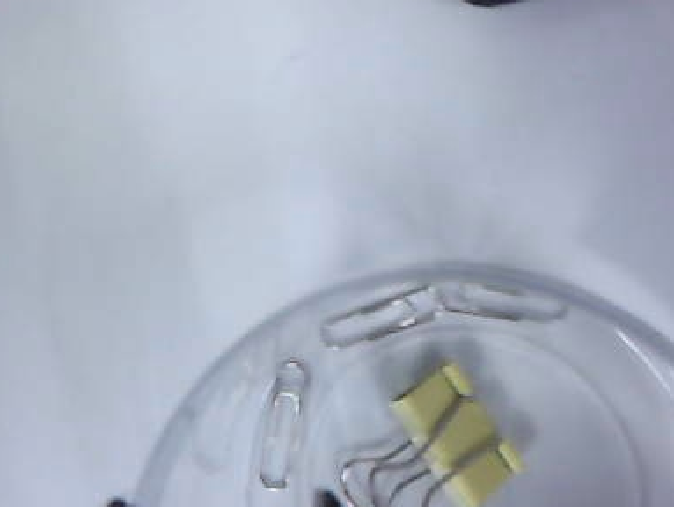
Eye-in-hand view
<question>Tell me how far into the scene the spot at (585, 256) sits, measured from the camera. In cm, please. Round it.</question>
<answer>18 centimeters</answer>
<question>How far does the camera sit from the spot at (231, 421), in cm? Round it.</question>
<answer>19 centimeters</answer>
<question>i need the depth for the spot at (187, 421)
In cm, please. Round it.</question>
<answer>19 centimeters</answer>
<question>what is distance of the spot at (461, 428) to the camera
In cm, please. Round it.</question>
<answer>17 centimeters</answer>
